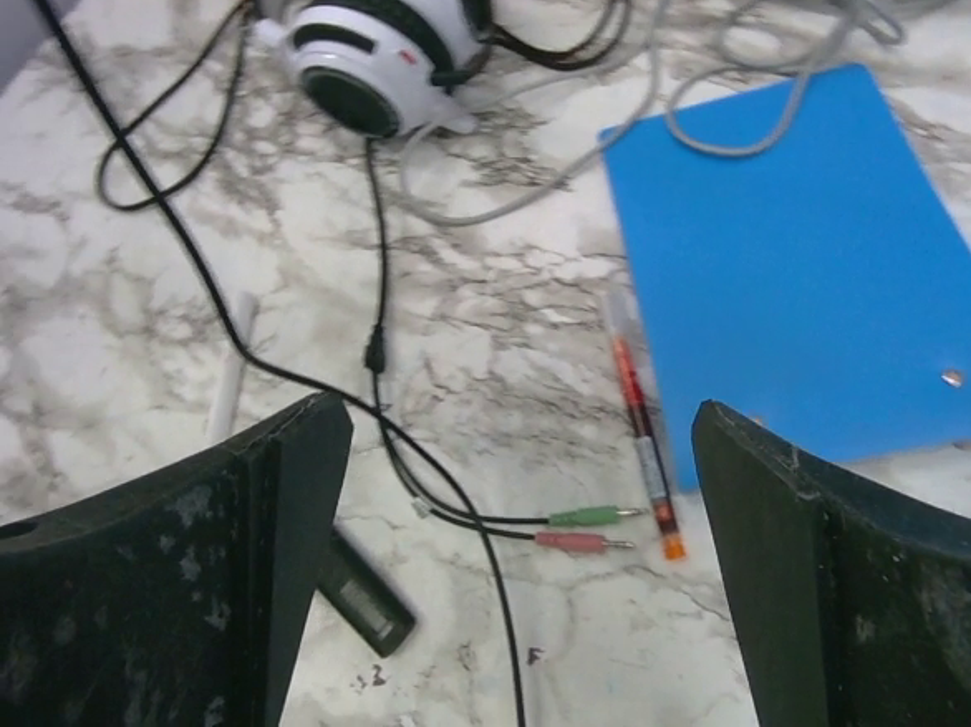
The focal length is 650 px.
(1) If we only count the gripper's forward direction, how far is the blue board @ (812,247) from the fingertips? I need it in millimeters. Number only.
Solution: 167
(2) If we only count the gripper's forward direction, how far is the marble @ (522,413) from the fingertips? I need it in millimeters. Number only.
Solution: 112
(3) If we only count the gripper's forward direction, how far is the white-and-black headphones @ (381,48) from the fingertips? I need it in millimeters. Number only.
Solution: 277
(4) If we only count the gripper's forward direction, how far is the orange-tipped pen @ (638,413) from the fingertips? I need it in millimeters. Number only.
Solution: 99
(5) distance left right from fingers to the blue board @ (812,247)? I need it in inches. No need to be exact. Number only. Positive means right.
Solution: 6
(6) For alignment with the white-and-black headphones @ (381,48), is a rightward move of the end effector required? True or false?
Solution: false
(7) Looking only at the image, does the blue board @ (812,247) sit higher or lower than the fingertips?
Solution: higher
